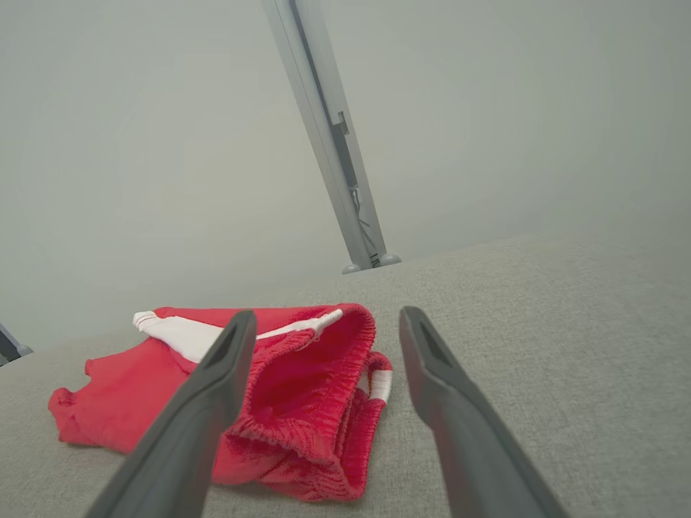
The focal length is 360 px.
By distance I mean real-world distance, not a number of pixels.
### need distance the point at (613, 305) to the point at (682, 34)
490 mm

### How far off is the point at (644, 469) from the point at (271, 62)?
609 mm

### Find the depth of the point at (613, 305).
228 mm

